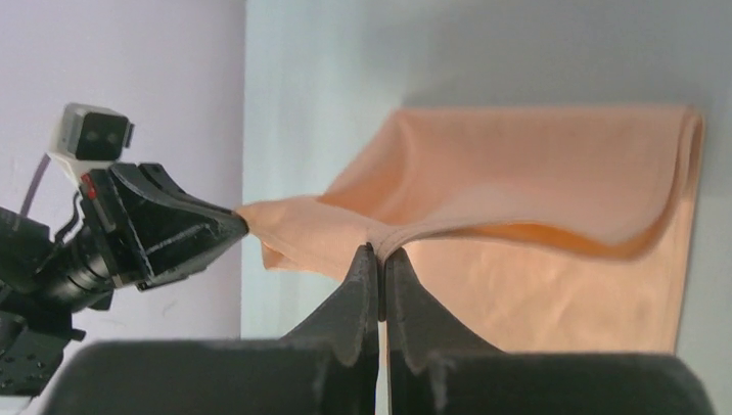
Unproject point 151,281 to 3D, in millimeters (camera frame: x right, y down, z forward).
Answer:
(-160, 55, 338)

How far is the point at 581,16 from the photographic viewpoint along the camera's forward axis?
25.6cm

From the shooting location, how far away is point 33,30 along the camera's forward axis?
0.679 meters

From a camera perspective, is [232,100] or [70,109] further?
[232,100]

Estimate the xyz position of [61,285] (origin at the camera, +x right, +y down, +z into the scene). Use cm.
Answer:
(-24.8, 6.4, 37.0)

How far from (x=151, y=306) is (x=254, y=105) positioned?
43.6cm

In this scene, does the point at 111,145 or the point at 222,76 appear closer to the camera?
the point at 111,145

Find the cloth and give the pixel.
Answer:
(585, 284)

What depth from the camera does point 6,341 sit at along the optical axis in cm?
36.5

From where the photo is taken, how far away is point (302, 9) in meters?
0.575

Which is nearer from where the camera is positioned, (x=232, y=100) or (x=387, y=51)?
(x=387, y=51)

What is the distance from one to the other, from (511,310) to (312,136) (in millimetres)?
352

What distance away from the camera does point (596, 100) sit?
251mm

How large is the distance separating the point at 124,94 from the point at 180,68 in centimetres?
10.3

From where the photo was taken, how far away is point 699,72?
20.6cm

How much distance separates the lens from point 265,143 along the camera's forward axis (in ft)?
2.345

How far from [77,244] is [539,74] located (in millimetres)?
371

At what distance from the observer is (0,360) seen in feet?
1.194
